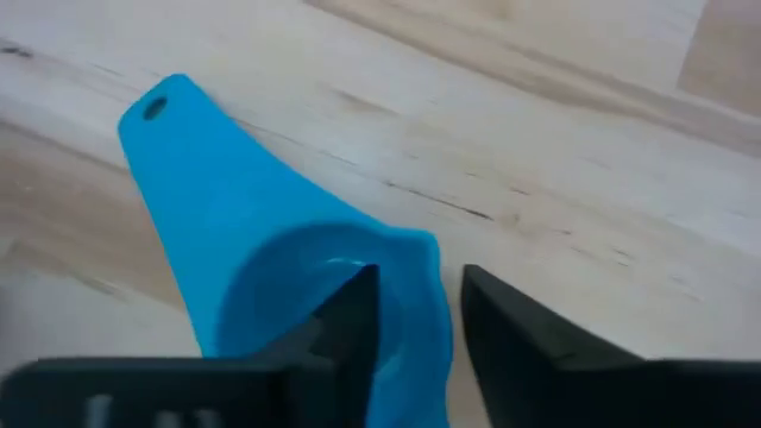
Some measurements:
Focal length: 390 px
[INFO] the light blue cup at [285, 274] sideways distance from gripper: left: 3.8 cm
